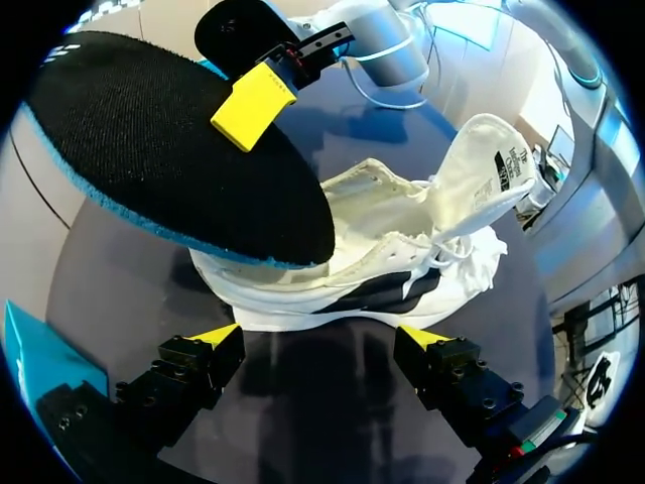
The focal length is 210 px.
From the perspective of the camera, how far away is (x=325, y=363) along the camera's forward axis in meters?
0.166

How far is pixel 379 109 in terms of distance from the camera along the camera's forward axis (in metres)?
0.420

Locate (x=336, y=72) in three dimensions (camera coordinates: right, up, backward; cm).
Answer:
(5.9, 67.1, -61.2)

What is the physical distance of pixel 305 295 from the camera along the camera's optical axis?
0.380ft

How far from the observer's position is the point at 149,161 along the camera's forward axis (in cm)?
3.7

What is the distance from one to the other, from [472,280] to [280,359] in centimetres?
17.8

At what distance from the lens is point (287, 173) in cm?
9.0

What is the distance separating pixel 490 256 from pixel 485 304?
0.272 ft

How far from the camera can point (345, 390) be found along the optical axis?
154 millimetres

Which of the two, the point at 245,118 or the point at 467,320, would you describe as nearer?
the point at 245,118

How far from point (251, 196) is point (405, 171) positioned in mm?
295

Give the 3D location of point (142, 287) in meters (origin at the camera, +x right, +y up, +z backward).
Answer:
(-0.216, -0.049, -0.189)

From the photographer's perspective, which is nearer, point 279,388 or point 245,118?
point 245,118

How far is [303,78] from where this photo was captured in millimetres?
112

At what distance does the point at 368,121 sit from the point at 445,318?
0.386 metres

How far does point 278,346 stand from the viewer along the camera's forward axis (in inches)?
6.80

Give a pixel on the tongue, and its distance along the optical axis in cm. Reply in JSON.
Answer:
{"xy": [486, 166], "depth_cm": 8.9}

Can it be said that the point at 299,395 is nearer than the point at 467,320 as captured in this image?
Yes
